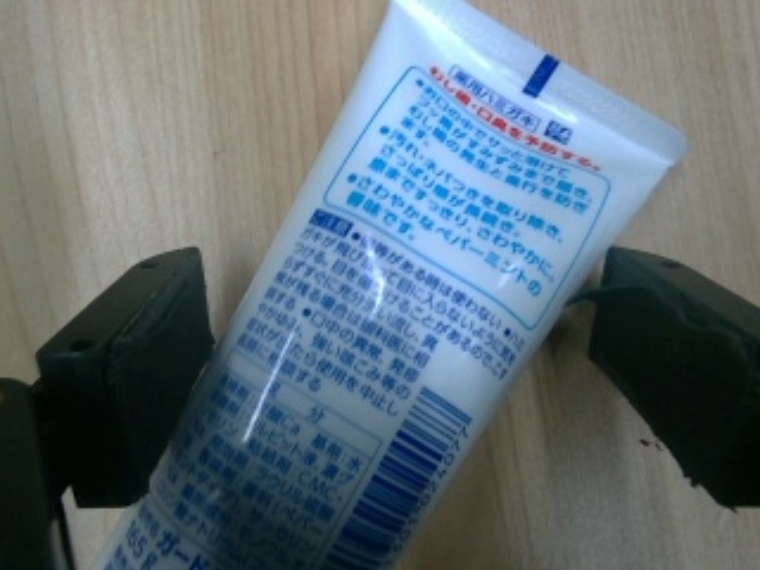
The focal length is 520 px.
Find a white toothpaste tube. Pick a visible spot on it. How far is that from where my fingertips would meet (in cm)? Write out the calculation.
Where the fingertips would meet: pixel (409, 294), depth: about 11.2 cm
White toothpaste tube: pixel (490, 167), depth: about 9.4 cm
Ahead = object depth - fingertip depth = 9.4 - 11.2 = -1.8 cm
Right of the fingertips: about 1.3 cm
Down from the fingertips: about -2.4 cm
Straight-line distance = sqrt(ahead^2 + right^2 + down^2) = sqrt((-1.8)^2 + 1.3^2 + (-2.4)^2) = 3.3 cm
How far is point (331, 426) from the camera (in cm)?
8.1
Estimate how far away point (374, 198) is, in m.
0.092
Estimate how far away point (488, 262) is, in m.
0.092
